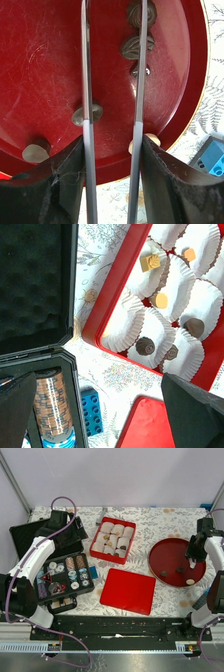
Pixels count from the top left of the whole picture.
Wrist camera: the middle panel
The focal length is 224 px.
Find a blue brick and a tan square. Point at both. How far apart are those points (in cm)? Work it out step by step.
Blue brick: pixel (91, 411), depth ≈ 31.5 cm
Tan square: pixel (150, 262), depth ≈ 30.9 cm
Offset across the image ≈ 22.3 cm
Depth offset = 31.5 - 30.9 = 0.6 cm
Distance = sqrt(offset across the image^2 + depth offset^2) = sqrt(22.3^2 + 0.6^2) = 22.3 cm
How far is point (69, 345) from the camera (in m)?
0.307
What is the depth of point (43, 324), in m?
0.241
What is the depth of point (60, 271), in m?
0.197
